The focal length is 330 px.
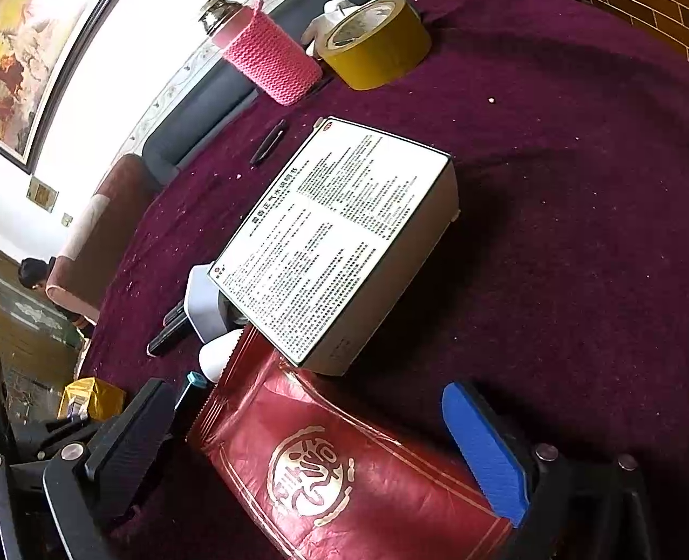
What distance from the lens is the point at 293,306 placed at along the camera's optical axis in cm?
12.7

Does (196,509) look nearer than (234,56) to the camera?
Yes

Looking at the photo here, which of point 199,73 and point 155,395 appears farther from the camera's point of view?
point 199,73

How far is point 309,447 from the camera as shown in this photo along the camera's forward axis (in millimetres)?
114

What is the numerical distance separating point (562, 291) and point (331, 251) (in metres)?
0.093

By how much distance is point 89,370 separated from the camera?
0.464 metres

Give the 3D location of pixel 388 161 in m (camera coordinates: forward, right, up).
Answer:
(0.132, 0.019, 0.050)

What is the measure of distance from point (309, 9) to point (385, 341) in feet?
4.653

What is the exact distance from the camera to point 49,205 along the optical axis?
5.984ft

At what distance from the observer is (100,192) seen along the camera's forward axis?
1.393 metres

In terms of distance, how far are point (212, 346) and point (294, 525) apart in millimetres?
119

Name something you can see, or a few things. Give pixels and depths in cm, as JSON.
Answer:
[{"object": "printed carton", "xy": [340, 243], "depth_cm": 12.8}, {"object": "red pouch", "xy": [356, 502], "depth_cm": 9.5}]

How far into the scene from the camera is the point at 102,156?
162.8cm

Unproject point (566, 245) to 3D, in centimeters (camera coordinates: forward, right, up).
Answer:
(11.1, 9.1, 1.4)

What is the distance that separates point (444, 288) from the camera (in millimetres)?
140

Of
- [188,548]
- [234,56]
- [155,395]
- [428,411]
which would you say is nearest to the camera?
[155,395]

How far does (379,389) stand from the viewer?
135mm
